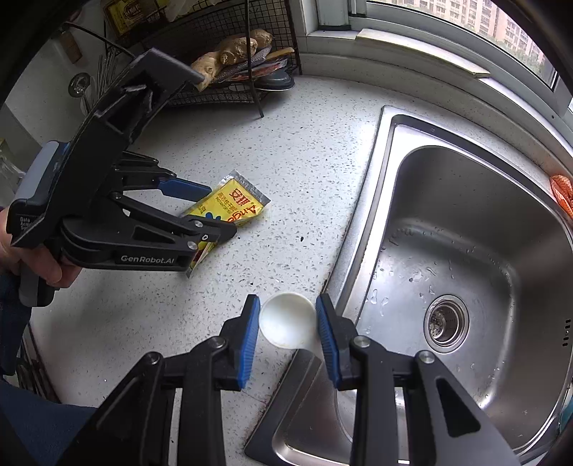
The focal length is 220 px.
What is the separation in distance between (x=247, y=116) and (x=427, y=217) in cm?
34.0

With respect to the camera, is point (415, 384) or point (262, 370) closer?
point (415, 384)

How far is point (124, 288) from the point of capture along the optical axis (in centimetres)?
18.2

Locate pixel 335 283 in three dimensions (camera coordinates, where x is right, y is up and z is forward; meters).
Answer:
(0.037, -0.030, 0.163)

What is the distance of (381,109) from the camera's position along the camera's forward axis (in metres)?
0.240

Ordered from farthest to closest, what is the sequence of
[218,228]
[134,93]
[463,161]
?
[463,161]
[218,228]
[134,93]

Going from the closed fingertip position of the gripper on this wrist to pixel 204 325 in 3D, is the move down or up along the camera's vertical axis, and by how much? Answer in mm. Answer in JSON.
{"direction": "down", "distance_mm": 30}

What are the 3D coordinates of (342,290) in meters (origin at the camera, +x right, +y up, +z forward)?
(0.043, -0.036, 0.162)

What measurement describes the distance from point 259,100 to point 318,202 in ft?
0.621

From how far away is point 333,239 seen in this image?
0.180 meters

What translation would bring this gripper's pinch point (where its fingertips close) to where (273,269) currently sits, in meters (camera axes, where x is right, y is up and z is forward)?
(-0.012, 0.016, 0.046)

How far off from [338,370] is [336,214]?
144 millimetres

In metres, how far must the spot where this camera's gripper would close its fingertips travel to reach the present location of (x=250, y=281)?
0.053

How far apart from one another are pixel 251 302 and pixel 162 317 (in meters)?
0.118

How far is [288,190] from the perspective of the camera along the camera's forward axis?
203mm

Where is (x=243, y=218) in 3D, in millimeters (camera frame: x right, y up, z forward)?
(-38, 22, 187)

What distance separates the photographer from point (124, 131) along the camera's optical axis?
0.080 m

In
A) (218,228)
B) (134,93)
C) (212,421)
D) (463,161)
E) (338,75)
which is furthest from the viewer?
(338,75)

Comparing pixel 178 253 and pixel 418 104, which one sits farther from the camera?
pixel 418 104

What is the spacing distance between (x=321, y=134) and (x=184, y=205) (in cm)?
17.2

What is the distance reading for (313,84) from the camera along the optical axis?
0.280m

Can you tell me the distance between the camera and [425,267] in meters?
0.324

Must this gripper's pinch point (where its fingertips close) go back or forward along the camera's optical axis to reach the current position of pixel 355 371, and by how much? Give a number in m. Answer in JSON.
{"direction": "back", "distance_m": 0.065}

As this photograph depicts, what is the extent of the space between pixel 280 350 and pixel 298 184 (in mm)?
146

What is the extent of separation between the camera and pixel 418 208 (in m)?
0.330

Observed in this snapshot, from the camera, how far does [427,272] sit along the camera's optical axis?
0.321 metres
